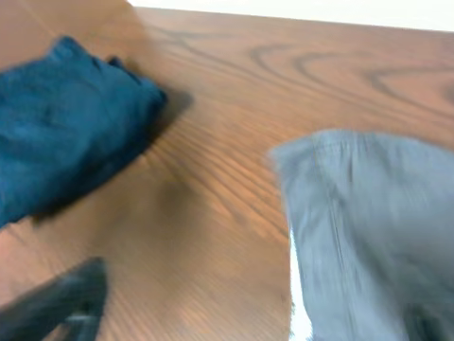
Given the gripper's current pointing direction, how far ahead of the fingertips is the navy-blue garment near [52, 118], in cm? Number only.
33.8
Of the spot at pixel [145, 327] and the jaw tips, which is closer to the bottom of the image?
the spot at pixel [145, 327]
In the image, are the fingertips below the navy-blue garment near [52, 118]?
yes
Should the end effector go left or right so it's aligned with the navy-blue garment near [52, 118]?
left
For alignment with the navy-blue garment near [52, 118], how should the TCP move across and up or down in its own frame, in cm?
left 27.3; down 4.0
